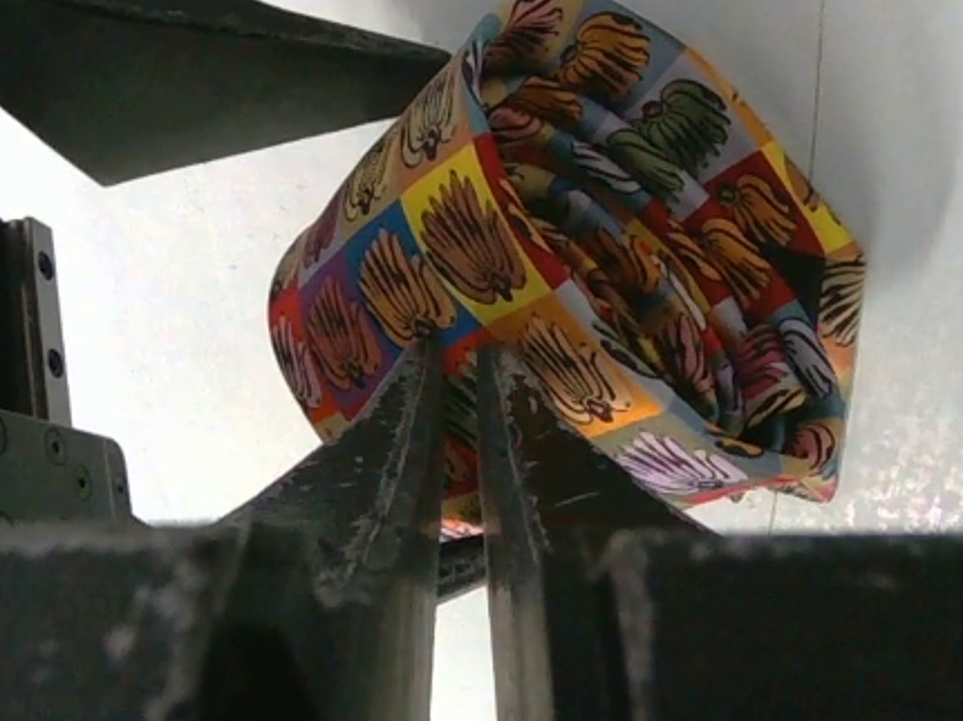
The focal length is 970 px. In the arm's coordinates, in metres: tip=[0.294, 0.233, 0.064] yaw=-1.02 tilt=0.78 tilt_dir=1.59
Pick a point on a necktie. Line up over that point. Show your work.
Necktie: at (581, 218)
Where the gripper would land: (456, 359)
Error right in the image ≈ 0.000 m
Error up in the image ≈ 0.012 m
Image right, in the arm's axes = (cos(yaw), sin(yaw)) = (cos(-1.02), sin(-1.02)) = (0.523, -0.852)
Image up, in the arm's axes = (-sin(yaw), cos(yaw)) = (0.852, 0.523)
Move = error right × image right + error up × image up = 0.000 × (0.523, -0.852) + 0.012 × (0.852, 0.523) = (0.010, 0.006) m
New position = tip + move = (0.294, 0.233) + (0.010, 0.006) = (0.304, 0.239) m
Distance to move = √(0.010² + 0.006²) = 0.012 m
Lined up to begin with (within 0.02 m)? 0.012 < 0.02, so yes
